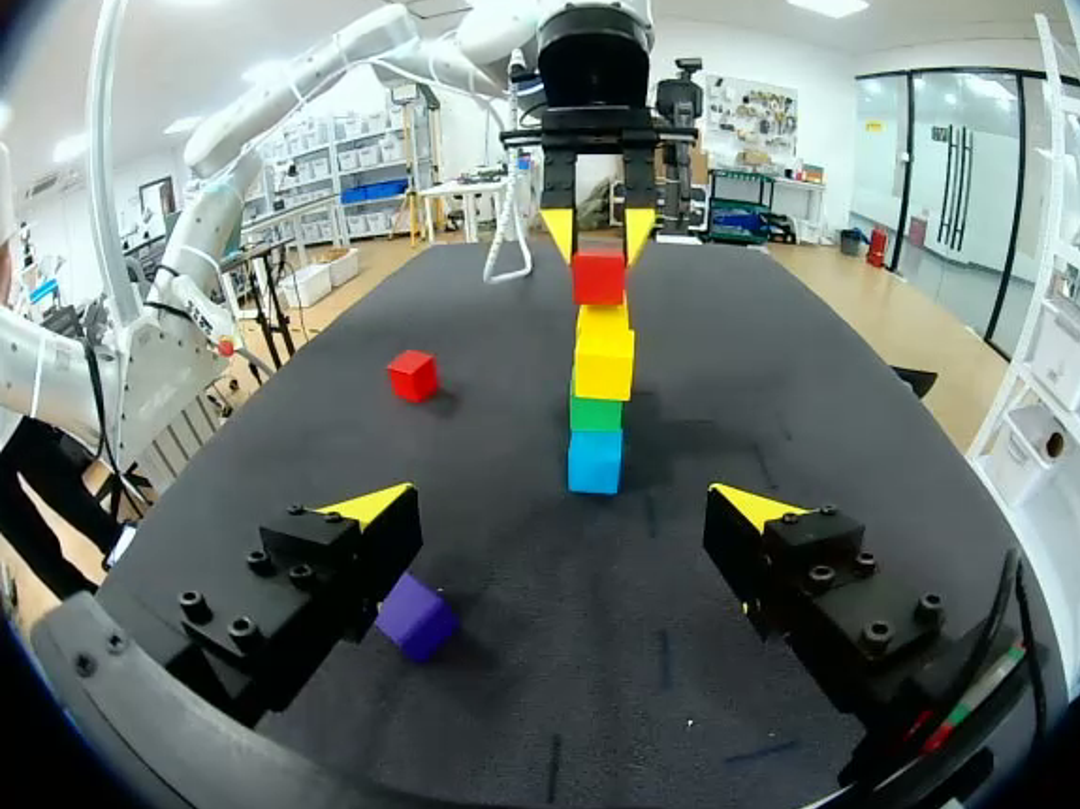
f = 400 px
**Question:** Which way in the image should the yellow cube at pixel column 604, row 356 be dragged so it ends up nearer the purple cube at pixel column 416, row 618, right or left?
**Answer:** Left

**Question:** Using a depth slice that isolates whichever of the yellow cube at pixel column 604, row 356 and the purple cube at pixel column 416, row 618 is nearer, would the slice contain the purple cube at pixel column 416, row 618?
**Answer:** Yes

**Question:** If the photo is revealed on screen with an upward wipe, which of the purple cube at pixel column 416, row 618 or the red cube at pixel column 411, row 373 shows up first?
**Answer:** The purple cube

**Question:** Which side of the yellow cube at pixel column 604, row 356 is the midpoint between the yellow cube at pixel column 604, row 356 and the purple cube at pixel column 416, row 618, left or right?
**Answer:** Left

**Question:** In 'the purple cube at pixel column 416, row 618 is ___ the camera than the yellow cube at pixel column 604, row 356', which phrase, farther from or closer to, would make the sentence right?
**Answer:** Closer to

